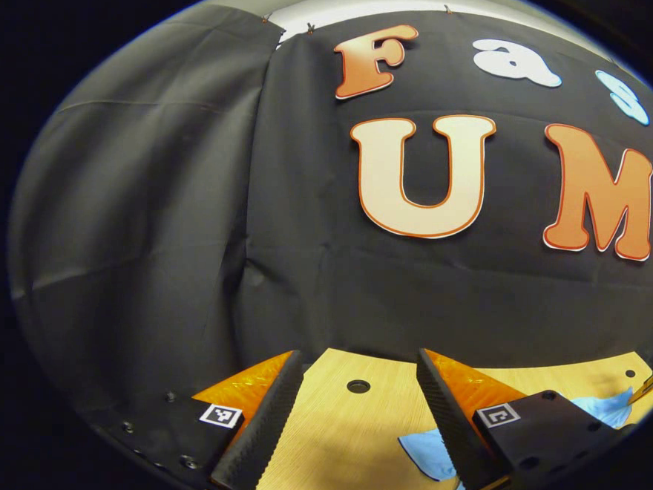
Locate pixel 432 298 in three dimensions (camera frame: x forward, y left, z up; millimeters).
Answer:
(509, -251, -145)

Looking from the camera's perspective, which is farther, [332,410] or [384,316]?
[384,316]

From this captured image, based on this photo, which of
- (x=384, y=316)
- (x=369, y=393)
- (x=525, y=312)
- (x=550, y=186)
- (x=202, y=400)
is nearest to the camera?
(x=202, y=400)

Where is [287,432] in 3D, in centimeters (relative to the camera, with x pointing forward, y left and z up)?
(33.9, 10.3, -43.2)

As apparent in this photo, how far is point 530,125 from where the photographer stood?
0.302m

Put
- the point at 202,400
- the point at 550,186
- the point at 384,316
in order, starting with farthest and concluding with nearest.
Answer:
1. the point at 384,316
2. the point at 550,186
3. the point at 202,400

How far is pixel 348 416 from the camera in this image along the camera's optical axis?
0.384 meters

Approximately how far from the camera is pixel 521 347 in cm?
39.1

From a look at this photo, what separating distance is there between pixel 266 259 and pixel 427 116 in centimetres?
58.6

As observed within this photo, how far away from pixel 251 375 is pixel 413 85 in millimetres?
696

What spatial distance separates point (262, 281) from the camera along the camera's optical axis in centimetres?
64.5

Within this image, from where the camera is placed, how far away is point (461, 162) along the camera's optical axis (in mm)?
421

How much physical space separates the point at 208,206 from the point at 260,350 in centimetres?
48.8

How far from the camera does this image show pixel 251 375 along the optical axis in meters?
0.109

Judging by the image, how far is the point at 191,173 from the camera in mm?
495

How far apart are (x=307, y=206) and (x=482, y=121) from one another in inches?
20.23

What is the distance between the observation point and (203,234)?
0.521 m

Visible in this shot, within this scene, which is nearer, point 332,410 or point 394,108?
point 332,410

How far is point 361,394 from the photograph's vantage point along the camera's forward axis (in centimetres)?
45.8

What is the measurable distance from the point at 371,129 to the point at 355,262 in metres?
0.403

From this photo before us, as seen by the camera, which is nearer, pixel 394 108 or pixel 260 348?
pixel 394 108

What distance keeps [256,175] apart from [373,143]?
1.067 ft

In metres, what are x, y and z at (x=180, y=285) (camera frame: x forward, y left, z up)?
(0.479, 0.349, -0.100)
